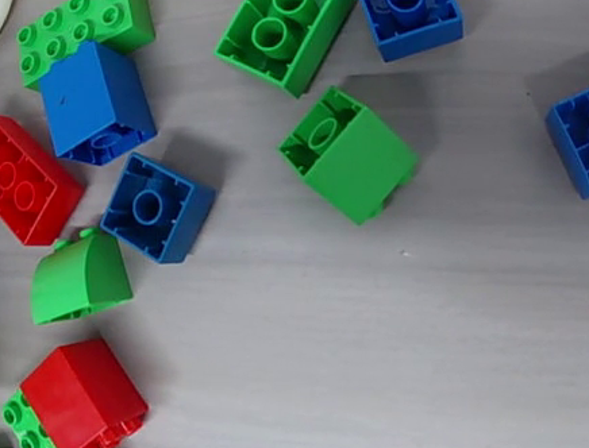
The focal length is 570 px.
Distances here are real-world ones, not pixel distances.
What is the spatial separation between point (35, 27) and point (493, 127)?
20.2 cm

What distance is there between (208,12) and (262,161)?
70 millimetres

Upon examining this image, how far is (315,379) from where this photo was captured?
0.206 metres

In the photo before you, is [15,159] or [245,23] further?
[15,159]

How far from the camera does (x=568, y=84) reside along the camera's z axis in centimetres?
18.3

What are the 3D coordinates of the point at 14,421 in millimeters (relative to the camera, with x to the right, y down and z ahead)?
(-126, 87, 221)

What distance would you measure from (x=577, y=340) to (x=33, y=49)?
256mm

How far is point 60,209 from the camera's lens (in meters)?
0.229

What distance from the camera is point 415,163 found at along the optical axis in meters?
0.199

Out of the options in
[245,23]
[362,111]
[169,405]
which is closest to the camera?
[362,111]

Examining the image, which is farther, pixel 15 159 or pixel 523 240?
pixel 15 159

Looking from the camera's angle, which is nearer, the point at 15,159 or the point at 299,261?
the point at 299,261

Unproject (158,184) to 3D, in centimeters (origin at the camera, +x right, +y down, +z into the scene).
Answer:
(-5.3, -1.6, 21.9)

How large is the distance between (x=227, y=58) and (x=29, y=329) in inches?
6.21

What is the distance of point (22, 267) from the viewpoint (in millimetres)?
250

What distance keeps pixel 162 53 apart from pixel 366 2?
0.093 meters

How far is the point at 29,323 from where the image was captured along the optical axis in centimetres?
24.7

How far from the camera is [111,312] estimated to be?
0.765 feet

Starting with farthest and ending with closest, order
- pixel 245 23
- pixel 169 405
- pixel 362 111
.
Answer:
pixel 169 405
pixel 245 23
pixel 362 111

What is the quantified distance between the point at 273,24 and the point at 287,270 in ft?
0.297

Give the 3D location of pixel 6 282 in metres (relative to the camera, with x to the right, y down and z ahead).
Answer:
(-0.142, 0.027, 0.253)

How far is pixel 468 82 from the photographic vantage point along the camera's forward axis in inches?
7.67

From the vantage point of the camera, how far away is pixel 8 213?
230 millimetres
